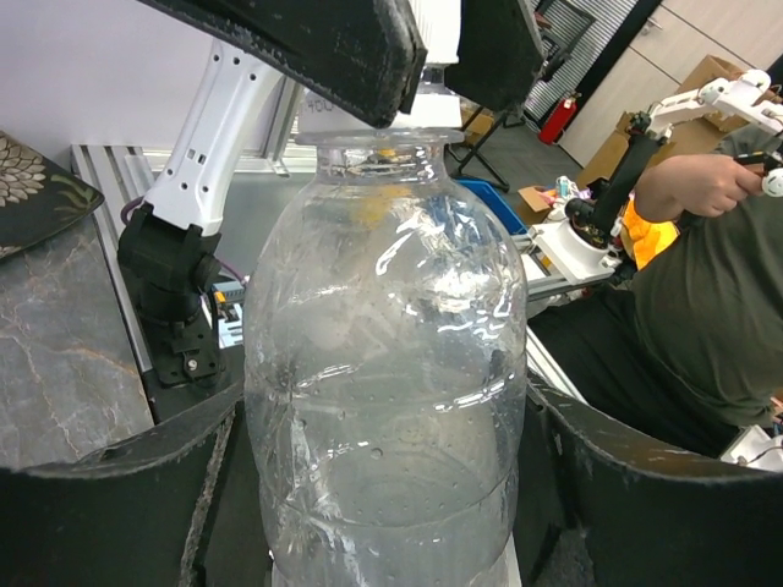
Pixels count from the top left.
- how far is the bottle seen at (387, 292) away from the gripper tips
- 7.3 centimetres.
